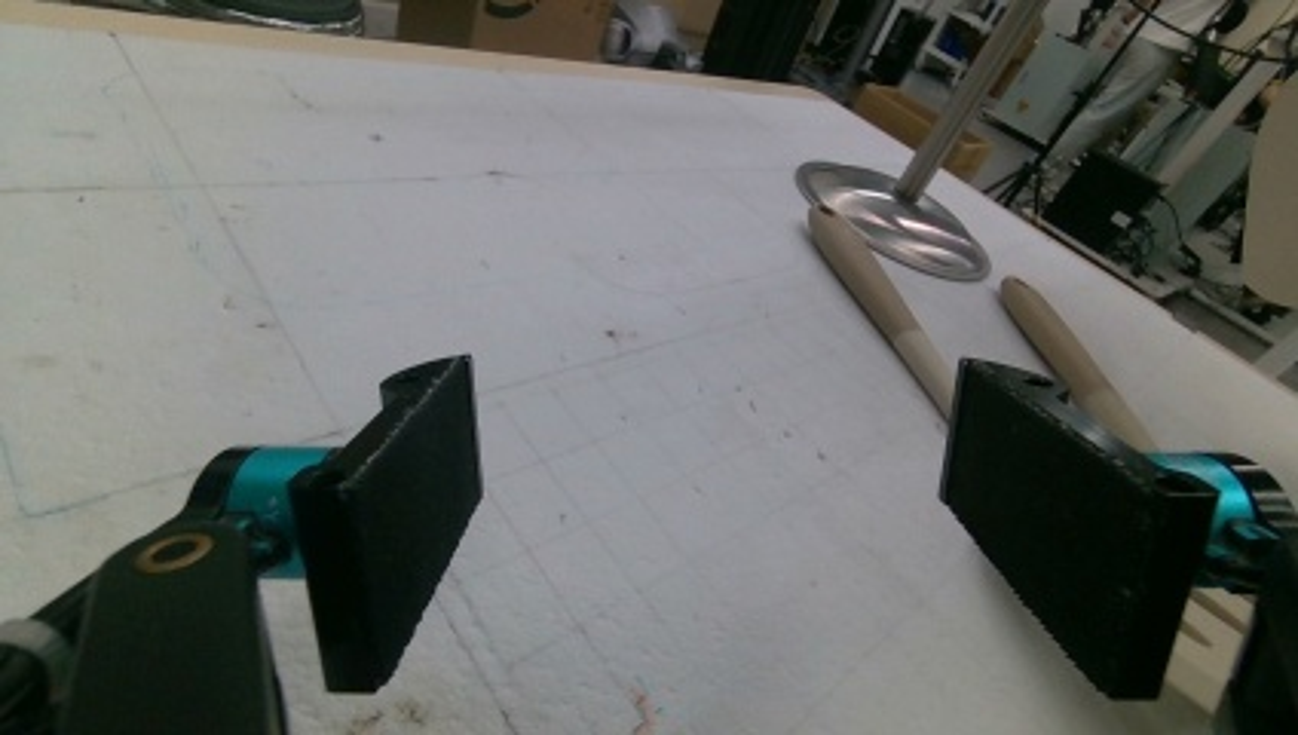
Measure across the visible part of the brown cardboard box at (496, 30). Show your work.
Actual size ≈ 57.5 cm
Opposite edges: (399, 30), (604, 30)
Size in pixels = 604 − 399 = 205 px
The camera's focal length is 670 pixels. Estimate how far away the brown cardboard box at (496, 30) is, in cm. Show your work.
Distance = focal length × actual size ÷ size in pixels = 670 × 57.5 ÷ 205 = 187.9 cm
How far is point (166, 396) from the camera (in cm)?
17.0
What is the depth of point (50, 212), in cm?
20.3
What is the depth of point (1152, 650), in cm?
6.7
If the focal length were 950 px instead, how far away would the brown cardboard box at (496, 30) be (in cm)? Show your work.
Distance = focal length × actual size ÷ size in pixels = 950 × 57.5 ÷ 205 = 266.5 cm
